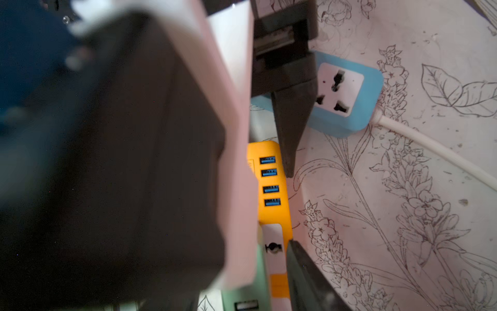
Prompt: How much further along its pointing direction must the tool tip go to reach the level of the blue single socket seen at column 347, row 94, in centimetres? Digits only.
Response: 8.1

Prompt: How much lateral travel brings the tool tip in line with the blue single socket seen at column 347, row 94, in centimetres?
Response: right by 8.0

